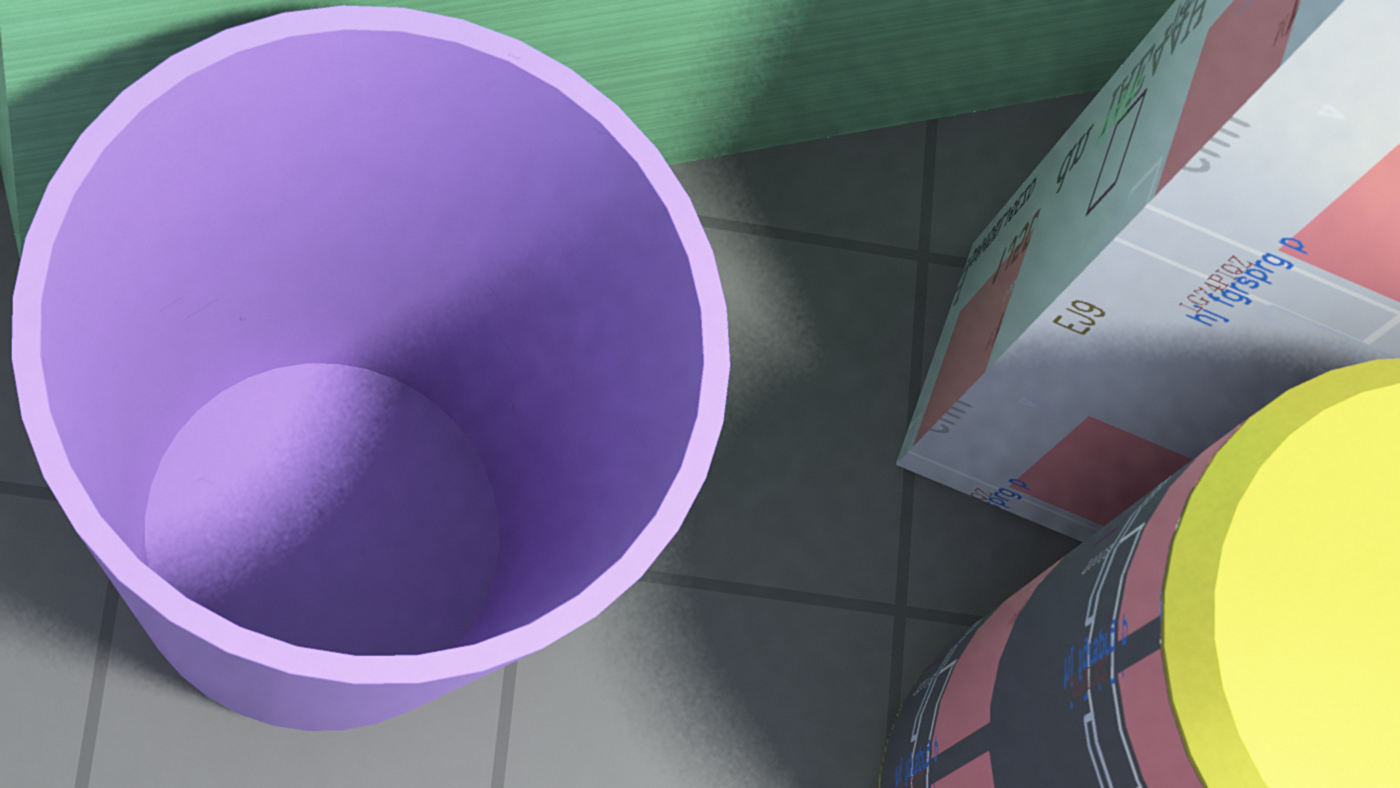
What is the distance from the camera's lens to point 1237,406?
0.349 metres

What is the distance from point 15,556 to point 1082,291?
154 mm

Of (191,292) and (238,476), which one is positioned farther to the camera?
(238,476)

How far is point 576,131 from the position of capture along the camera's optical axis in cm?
32.1

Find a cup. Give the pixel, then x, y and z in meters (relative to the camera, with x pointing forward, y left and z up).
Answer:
(367,357), at (0.390, 0.048, 0.005)

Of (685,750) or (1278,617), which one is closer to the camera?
(1278,617)

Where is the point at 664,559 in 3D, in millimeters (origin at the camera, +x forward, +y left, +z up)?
(398, 5, -24)

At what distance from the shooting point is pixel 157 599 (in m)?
0.289

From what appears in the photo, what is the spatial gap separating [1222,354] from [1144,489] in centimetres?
5.1

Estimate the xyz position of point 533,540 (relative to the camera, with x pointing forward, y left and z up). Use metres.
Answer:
(0.370, 0.023, -0.020)

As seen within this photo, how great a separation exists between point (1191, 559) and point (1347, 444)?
22mm

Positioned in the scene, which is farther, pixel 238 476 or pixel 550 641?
pixel 238 476

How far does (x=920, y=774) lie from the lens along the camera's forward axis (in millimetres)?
368

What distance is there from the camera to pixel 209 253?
34.9 cm

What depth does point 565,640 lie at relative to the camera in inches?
15.40

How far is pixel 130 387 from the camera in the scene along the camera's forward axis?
35.3cm

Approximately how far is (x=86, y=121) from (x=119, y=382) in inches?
1.31

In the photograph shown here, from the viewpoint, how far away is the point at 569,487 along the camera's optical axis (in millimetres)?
357
